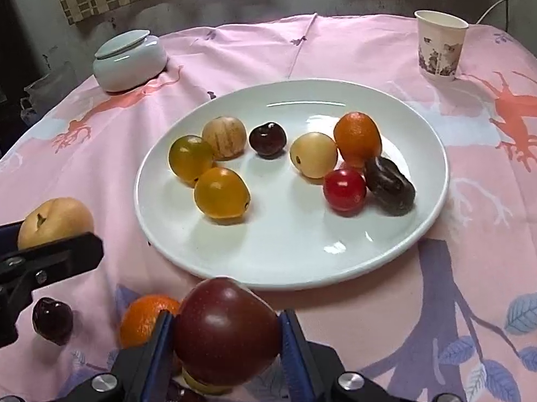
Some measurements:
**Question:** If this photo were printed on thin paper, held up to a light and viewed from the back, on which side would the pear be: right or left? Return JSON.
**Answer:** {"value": "right"}

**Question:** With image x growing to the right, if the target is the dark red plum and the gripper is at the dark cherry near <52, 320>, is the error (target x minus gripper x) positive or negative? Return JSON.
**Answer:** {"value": "positive"}

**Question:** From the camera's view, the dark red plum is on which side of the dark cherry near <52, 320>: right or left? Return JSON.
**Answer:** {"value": "right"}

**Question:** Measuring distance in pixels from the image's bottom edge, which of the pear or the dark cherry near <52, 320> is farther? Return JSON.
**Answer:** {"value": "the pear"}

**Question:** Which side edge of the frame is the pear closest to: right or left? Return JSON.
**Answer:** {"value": "left"}

